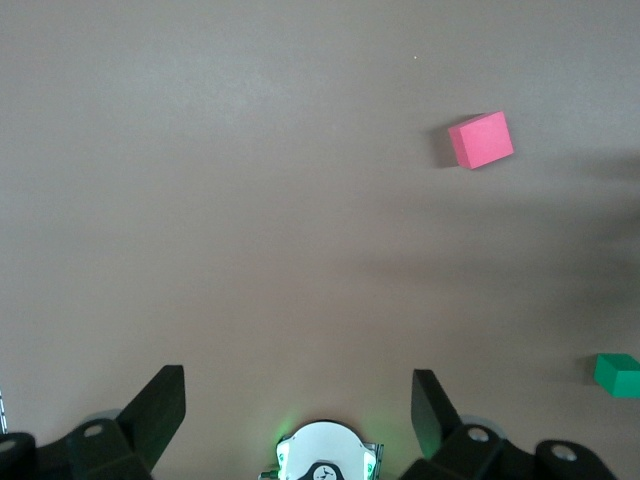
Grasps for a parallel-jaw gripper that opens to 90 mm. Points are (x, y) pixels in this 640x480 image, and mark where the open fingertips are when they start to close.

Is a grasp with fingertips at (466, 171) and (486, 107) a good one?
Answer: Yes

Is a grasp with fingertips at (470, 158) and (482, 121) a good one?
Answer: No

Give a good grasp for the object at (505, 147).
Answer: [[470, 114], [487, 165]]

